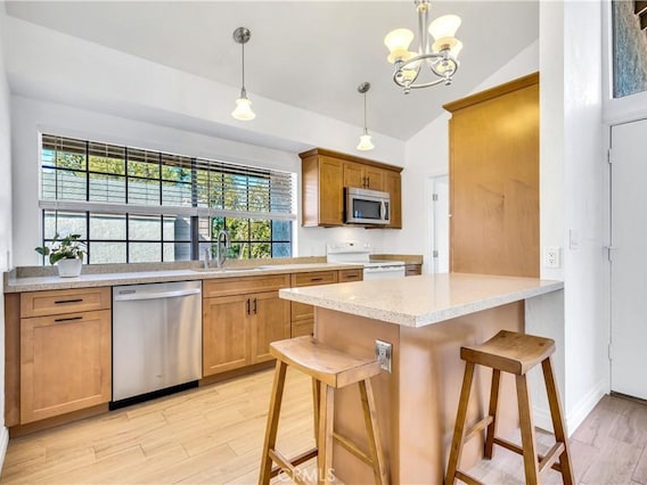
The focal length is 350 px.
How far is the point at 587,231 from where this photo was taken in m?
2.41

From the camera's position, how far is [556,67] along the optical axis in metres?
2.08

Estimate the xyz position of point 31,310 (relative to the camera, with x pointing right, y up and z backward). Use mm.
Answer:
(-1773, -411, -2019)

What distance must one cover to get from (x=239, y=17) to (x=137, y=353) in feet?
8.51

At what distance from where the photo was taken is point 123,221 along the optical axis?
2.97m

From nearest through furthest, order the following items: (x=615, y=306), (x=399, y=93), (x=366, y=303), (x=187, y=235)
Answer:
(x=366, y=303) < (x=615, y=306) < (x=187, y=235) < (x=399, y=93)

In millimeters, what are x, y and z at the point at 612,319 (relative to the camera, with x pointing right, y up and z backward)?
(2156, -577, -2688)

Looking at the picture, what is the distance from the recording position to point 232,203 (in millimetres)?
3619

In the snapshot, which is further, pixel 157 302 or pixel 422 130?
pixel 422 130

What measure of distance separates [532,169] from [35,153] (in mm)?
3487

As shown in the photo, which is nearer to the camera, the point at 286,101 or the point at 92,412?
the point at 92,412

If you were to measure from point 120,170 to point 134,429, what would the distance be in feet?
6.80

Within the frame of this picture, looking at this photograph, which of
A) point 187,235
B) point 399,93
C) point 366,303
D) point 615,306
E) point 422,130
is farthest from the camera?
point 422,130

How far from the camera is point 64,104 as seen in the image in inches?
102

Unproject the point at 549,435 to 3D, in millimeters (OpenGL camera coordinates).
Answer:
(1334, -1144, -2108)

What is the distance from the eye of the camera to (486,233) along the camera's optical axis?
7.91ft

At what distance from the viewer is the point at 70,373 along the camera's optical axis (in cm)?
214

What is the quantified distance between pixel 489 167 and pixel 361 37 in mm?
1729

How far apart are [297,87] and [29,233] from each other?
2.61 meters

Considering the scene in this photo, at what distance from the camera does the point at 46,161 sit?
2600 millimetres

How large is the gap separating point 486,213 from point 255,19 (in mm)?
2246

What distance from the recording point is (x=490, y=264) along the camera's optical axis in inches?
94.7

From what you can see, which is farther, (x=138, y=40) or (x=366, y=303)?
(x=138, y=40)
